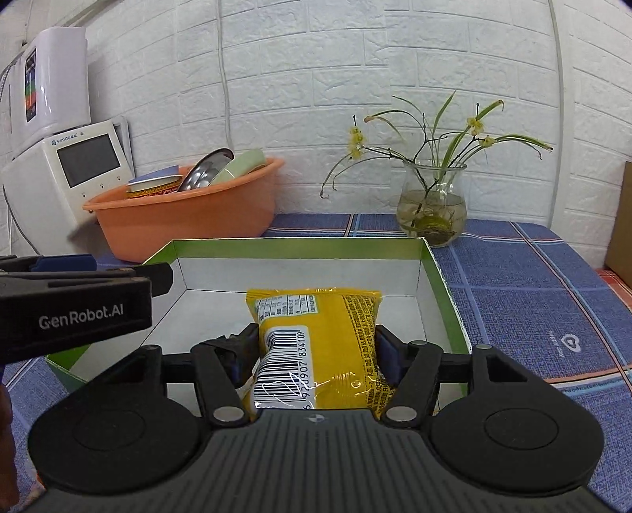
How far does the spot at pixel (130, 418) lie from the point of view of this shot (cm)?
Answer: About 4.7 centimetres.
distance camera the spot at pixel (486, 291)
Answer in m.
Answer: About 0.296 metres.
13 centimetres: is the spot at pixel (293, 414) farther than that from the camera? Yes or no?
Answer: No.
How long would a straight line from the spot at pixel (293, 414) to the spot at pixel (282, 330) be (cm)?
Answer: About 6.7 centimetres.
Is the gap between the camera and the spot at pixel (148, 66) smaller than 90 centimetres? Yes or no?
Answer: Yes.
